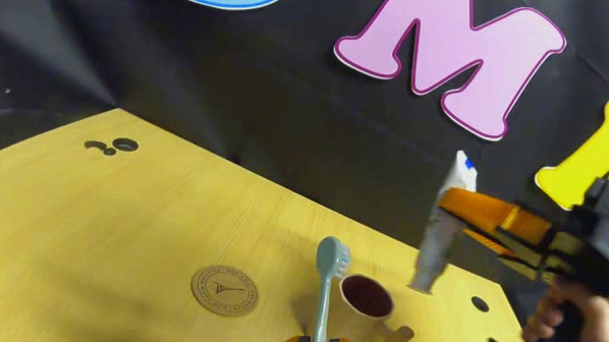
Are the camera and the spot at pixel [88, 154] more than 30 cm apart?
=> Yes.
Tell me the distance from the camera to the spot at pixel [73, 58].
=> 54.2 cm.
camera to the spot at pixel [63, 298] distance pls
=> 26.1 cm.
Could you estimate how much farther the spot at pixel [472, 341] is from the camera than the spot at pixel [79, 195]?
=> 6.9 cm.
How far is the spot at pixel [389, 153] away from the spot at pixel [88, 154]?
=> 56.2 cm.
Depth to the spot at pixel [389, 153], please.
=> 59.3 cm.
Estimate how far from the lens the spot at pixel [386, 310] is.
=> 35.4 cm.
